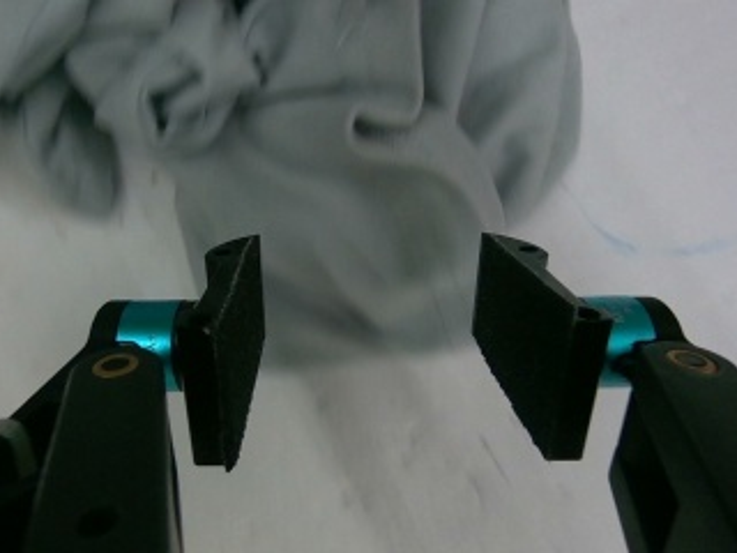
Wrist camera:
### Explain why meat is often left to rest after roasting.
Resting helps the meat keep its juices when it is cut.

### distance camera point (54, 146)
5 inches

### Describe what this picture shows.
A crumpled grey cloth lies on a whitish surface in front of two black gripper jaws with shiny teal parts.

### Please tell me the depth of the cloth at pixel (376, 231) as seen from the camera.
5 inches

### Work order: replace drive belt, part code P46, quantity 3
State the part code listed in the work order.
The part code is P46.

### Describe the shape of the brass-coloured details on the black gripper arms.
They are round rings.

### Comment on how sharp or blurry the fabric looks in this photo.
The fabric looks soft and somewhat blurry.

